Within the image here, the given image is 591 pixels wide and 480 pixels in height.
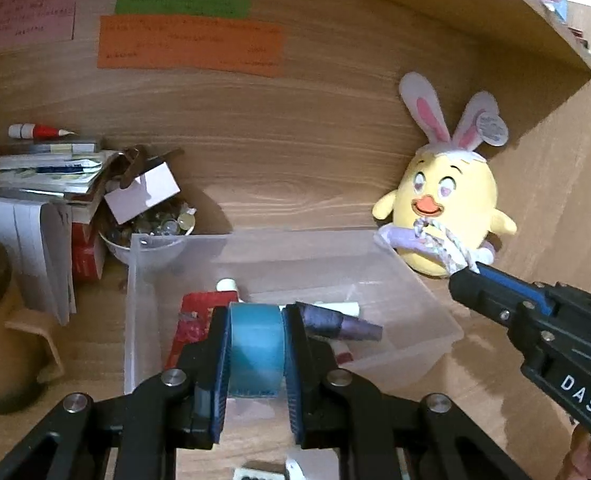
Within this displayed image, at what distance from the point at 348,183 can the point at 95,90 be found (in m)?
0.357

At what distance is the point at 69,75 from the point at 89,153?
0.107 m

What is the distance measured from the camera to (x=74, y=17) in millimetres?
221

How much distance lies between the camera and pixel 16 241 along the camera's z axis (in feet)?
0.589

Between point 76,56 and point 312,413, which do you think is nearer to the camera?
point 312,413

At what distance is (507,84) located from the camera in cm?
36.6

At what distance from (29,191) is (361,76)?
39.1 cm

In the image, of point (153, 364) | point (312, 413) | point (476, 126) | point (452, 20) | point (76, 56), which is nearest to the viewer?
point (312, 413)

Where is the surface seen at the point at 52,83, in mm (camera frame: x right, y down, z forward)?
(-259, -173, 249)

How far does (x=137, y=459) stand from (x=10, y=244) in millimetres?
234

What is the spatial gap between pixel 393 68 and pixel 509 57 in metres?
0.196

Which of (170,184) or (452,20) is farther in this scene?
(452,20)

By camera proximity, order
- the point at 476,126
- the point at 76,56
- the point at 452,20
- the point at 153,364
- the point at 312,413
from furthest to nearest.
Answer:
the point at 476,126 > the point at 452,20 > the point at 76,56 > the point at 153,364 > the point at 312,413

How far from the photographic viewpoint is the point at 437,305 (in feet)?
0.900

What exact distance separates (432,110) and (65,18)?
18.43 inches

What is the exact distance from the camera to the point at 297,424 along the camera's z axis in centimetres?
7.1

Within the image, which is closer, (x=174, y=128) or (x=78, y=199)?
(x=78, y=199)

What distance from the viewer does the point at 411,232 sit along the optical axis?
0.390 meters

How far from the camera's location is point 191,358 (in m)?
0.088

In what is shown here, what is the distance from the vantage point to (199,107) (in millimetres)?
336

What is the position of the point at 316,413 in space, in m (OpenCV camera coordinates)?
(0.006, 0.042, 0.071)

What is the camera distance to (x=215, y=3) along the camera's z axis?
27.3 cm

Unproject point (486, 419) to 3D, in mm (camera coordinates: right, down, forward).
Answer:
(197, 178, 249)
